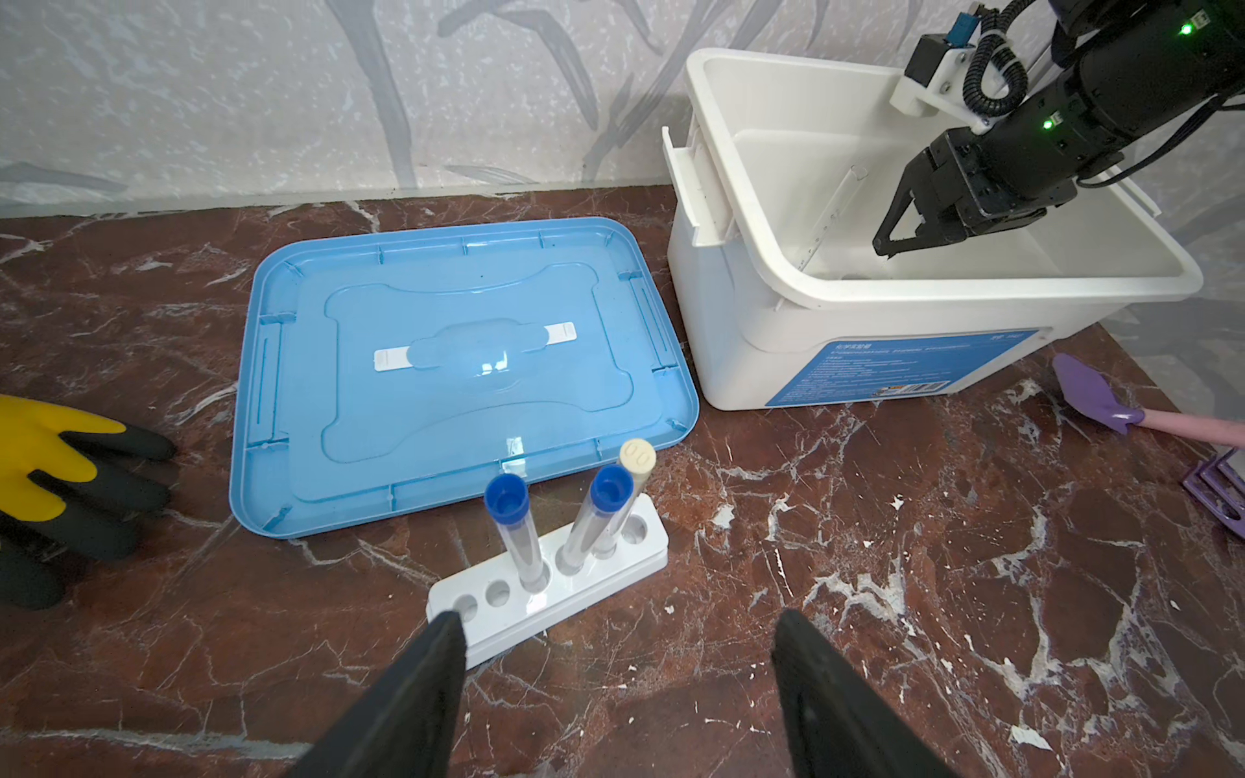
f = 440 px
The white bin sits 27.4 cm from the camera.
The real width of the blue lid @ column 451, row 358 is roughly 34.4 cm.
The camera is separated from the blue lid @ column 451, row 358 by 36.5 cm.
